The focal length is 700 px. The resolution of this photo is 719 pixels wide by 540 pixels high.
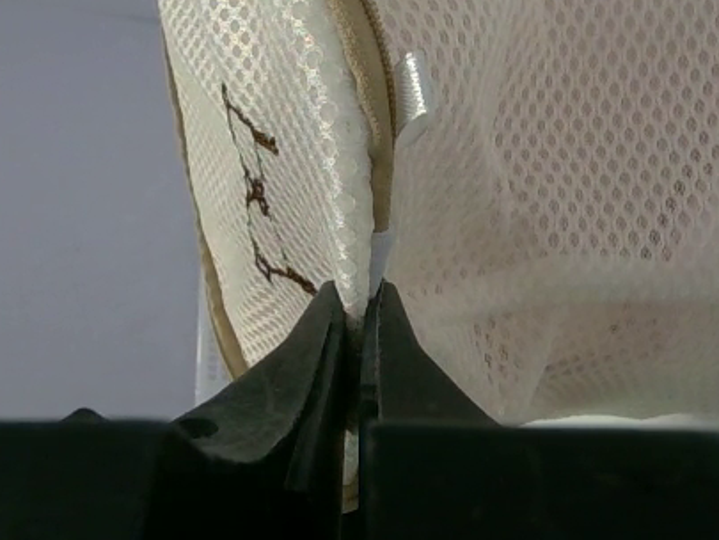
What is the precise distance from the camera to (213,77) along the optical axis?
0.174m

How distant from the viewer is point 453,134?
0.143m

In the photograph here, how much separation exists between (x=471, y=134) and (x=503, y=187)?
0.015 m

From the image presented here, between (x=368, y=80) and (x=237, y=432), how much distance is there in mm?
64

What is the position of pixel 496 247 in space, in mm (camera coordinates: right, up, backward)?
(31, 5, -155)

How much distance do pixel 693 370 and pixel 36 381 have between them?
750mm

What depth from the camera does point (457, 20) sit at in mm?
141

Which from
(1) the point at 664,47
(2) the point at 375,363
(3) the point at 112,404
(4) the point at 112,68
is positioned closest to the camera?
(2) the point at 375,363

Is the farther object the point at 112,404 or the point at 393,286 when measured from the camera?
the point at 112,404

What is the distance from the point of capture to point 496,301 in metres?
0.158

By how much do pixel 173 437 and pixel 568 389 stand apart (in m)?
0.161

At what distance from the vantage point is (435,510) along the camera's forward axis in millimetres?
32

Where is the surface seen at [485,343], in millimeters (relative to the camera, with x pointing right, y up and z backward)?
(29, -17, -162)

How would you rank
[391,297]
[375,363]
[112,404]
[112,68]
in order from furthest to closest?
[112,68]
[112,404]
[391,297]
[375,363]

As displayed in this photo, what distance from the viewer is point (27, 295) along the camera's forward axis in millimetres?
800

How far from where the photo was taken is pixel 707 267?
16.0 centimetres

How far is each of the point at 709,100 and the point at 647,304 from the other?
0.050 meters

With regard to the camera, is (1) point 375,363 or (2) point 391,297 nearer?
(1) point 375,363

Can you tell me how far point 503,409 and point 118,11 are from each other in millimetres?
867

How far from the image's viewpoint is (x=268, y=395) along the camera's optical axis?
0.291 feet

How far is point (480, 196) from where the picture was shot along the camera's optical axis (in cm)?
15.0

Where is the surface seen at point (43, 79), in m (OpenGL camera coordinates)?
(-0.392, 0.237, -0.860)

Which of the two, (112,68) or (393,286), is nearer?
(393,286)
